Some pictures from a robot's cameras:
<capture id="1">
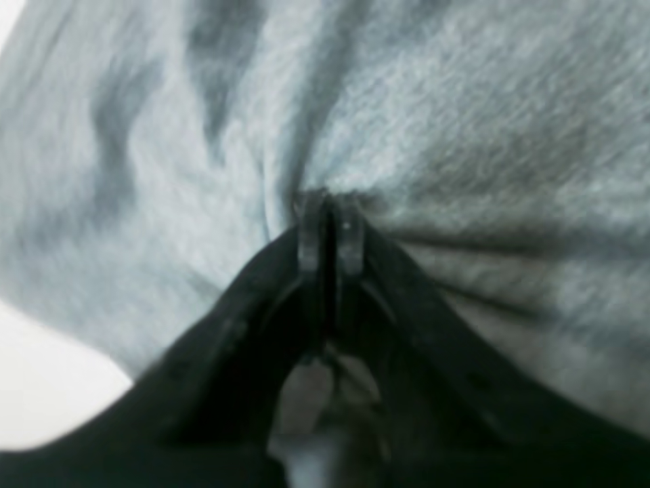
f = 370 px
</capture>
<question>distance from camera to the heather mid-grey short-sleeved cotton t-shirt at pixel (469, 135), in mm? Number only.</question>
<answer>97</answer>
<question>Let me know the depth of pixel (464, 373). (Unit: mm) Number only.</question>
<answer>56</answer>
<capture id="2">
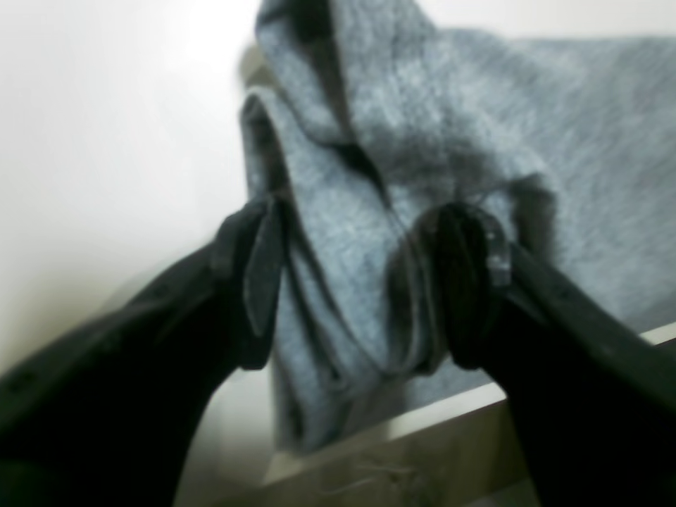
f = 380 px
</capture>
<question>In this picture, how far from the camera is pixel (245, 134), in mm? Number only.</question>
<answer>110</answer>
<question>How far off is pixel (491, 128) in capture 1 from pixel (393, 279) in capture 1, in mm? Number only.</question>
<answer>51</answer>
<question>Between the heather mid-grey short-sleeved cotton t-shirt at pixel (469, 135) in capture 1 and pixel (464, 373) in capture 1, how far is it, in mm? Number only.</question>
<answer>66</answer>
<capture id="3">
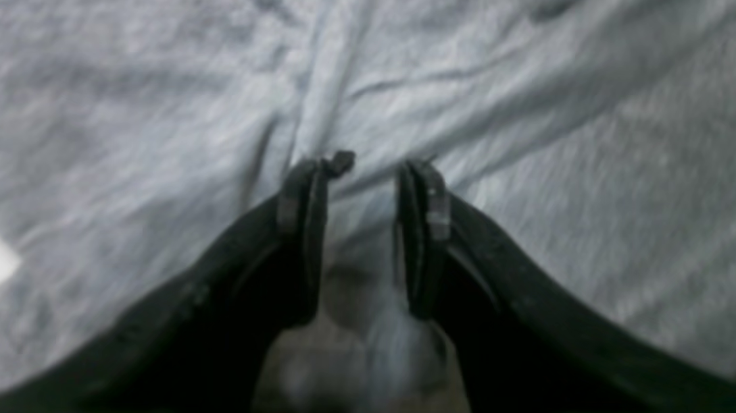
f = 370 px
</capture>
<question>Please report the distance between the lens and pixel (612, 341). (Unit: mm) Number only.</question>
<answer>54</answer>
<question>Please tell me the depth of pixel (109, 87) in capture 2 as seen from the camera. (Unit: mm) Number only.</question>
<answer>99</answer>
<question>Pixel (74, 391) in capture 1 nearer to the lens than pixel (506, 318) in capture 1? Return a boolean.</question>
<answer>False</answer>
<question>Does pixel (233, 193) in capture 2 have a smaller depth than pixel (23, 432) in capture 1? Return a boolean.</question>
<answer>True</answer>
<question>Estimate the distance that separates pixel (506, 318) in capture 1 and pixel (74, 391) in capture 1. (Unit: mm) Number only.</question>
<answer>151</answer>
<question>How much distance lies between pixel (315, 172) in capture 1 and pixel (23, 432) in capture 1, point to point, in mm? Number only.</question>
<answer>156</answer>
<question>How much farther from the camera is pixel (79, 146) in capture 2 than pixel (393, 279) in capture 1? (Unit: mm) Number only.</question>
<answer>23</answer>
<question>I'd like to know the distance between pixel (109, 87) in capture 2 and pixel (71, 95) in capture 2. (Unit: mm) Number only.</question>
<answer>9</answer>
